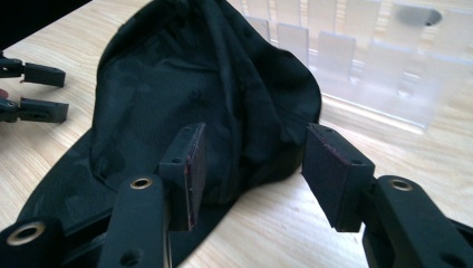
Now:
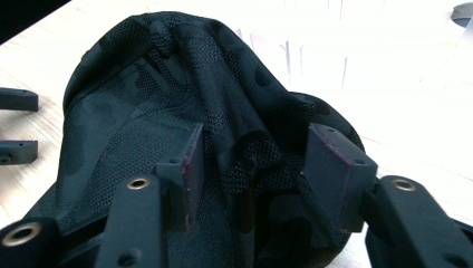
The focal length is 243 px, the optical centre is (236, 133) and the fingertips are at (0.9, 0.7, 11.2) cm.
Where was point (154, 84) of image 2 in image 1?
[171, 50]
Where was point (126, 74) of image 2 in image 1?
[149, 43]
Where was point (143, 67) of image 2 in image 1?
[163, 37]
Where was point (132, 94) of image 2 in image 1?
[152, 59]
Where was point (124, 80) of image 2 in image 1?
[147, 48]
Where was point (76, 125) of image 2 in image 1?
[108, 84]
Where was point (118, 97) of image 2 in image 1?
[142, 61]
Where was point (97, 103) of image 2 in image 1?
[125, 66]
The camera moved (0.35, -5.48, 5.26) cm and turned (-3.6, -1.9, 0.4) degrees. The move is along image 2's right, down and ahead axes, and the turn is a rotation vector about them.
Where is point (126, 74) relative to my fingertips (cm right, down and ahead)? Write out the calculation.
Same point in image 1: (149, 43)
Lens distortion: small
Without the rotation = (149, 43) rotated by (3.6, 1.9, -0.4) degrees = (155, 27)
Shift in y = 27 - 74 = -47 px
Pixels from centre = 27 - 133 = -106 px
Depth = (focal length * move down - pixels from centre * move ahead) / shift = (243 * (-5.48) - (-106) * 5.26) / (-47) = (-1331.64 - (-557.56)) / (-47) = -774.08 / (-47) = 16.5 cm
Right of the camera = (x - centre x) * depth / focal length = (126 - 236) * 16.5 / 243 = -7.5 cm
Down from the camera = (y - centre y) * depth / focal length = (74 - 133) * 16.5 / 243 = -4.0 cm
Offset = (right, down, depth) - fingertips = (-7.5, -4.0, 16.5) - (0.9, 0.7, 11.2) = (-8.4, -4.7, 5.3) cm
Would closing now pinch that exact spot? no
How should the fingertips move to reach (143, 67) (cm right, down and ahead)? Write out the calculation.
Same point in image 1: (163, 37)
Lens distortion: small
Without the rotation = (163, 37) rotated by (3.6, 1.9, -0.4) degrees = (169, 20)
Shift in y = 20 - 67 = -47 px
Pixels from centre = 20 - 133 = -113 px
Depth = (focal length * move down - pixels from centre * move ahead) / shift = (243 * (-5.48) - (-113) * 5.26) / (-47) = (-1331.64 - (-594.38)) / (-47) = -737.26 / (-47) = 15.7 cm
Right of the camera = (x - centre x) * depth / focal length = (143 - 236) * 15.7 / 243 = -6.0 cm
Down from the camera = (y - centre y) * depth / focal length = (67 - 133) * 15.7 / 243 = -4.3 cm
Offset = (right, down, depth) - fingertips = (-6.0, -4.3, 15.7) - (0.9, 0.7, 11.2) = (-6.9, -5.0, 4.5) cm
Would closing now pinch that exact spot? no
